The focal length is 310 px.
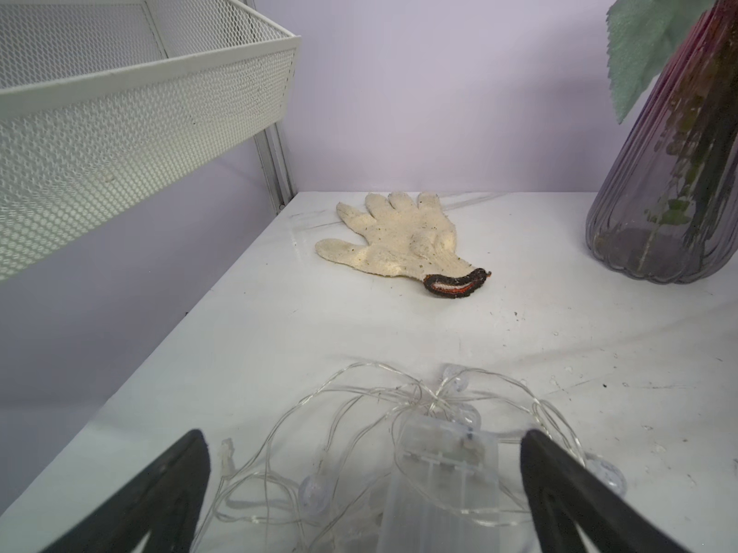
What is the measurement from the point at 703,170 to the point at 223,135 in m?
0.33

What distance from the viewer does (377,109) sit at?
43.1 cm

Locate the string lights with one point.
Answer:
(441, 459)

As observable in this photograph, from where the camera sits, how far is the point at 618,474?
0.520 feet

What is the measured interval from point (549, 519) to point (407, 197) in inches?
14.66

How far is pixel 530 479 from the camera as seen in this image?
93 mm

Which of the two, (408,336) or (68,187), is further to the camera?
(408,336)

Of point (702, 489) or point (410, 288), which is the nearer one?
point (702, 489)

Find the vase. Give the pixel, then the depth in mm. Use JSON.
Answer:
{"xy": [662, 230], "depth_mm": 239}

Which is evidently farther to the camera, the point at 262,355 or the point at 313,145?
the point at 313,145

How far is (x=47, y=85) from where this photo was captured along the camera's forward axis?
0.322ft

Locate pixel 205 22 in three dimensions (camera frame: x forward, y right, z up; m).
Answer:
(0.253, -0.136, 0.196)

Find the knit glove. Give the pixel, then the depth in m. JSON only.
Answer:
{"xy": [393, 238], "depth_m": 0.348}

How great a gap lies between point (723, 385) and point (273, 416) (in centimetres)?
28.3

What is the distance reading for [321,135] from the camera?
1.547ft

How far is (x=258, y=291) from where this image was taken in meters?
0.32

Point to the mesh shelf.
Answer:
(77, 120)

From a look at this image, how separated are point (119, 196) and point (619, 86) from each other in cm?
26.1

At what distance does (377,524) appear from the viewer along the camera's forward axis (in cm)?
15.9

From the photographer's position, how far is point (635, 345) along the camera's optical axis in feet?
0.71

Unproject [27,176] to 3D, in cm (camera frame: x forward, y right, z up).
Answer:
(10.9, -12.1, 3.3)
